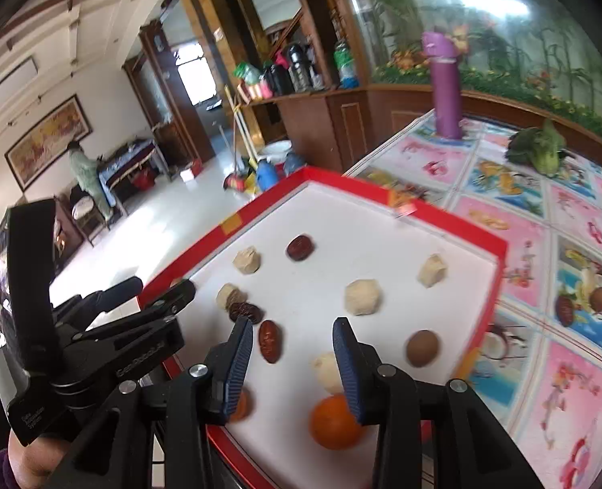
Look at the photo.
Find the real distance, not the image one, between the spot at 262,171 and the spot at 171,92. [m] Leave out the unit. 2.44
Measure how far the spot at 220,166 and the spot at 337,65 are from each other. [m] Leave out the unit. 2.24
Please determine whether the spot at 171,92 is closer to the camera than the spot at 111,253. no
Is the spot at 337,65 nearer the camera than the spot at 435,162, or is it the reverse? spot at 435,162
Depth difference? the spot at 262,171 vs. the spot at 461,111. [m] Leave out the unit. 1.27
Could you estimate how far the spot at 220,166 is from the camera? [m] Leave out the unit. 3.01
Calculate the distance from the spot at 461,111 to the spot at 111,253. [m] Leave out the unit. 3.01
